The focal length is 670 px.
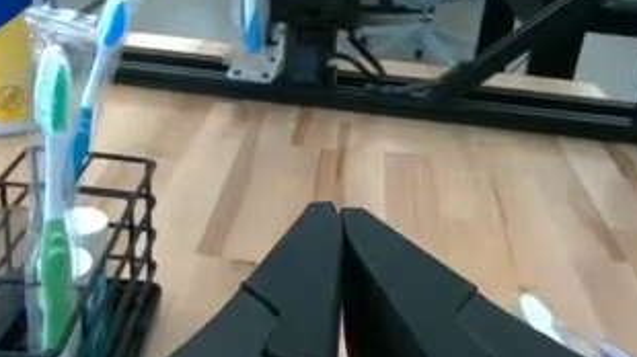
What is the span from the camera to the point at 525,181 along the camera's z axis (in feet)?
2.012

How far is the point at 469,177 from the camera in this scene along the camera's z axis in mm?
606

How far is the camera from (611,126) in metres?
0.700

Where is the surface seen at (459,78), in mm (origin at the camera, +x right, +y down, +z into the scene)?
(145, -105, 696)

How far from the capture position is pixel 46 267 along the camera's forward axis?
25.1 cm

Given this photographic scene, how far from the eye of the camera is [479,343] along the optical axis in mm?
65

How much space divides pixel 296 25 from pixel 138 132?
0.196 m

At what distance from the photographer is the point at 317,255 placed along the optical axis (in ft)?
0.284

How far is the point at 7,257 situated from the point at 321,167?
34.5 cm

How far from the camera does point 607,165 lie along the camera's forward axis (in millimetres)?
655

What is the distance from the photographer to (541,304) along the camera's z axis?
1.459ft

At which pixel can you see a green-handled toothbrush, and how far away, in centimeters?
[52, 185], 24.0 centimeters

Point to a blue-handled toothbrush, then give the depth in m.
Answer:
(101, 50), 0.264 m

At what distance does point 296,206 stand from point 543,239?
192mm

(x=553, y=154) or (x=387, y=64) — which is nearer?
(x=553, y=154)

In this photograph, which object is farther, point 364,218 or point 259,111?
point 259,111

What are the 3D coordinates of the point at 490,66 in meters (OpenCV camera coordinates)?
(0.175, -0.116, 0.686)

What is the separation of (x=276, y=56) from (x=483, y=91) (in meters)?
0.235

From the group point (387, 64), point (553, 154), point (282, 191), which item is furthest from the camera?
point (387, 64)
